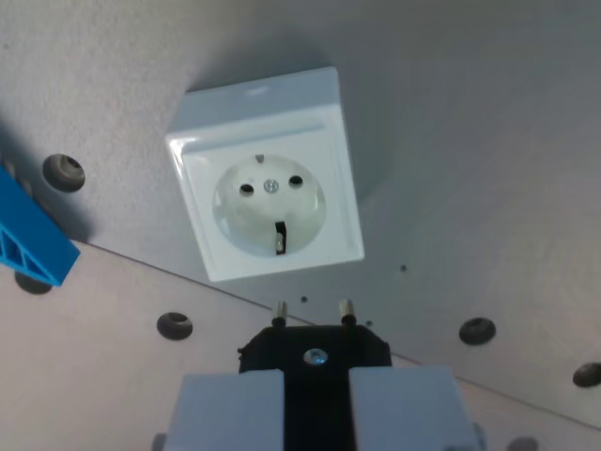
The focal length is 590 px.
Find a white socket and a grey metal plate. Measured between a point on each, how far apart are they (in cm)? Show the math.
White socket: at (259, 150), depth ≈ 19.1 cm
Grey metal plate: at (472, 96), depth ≈ 23.3 cm
Difference in the image plane ≈ 8.4 cm
Depth difference = 23.3 - 19.1 = 4.2 cm
Distance = sqrt(difference in the image plane^2 + depth difference^2) = sqrt(8.4^2 + 4.2^2) = 9.4 cm
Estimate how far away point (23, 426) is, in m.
0.322
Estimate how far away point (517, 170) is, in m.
0.249
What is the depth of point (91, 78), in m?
0.230
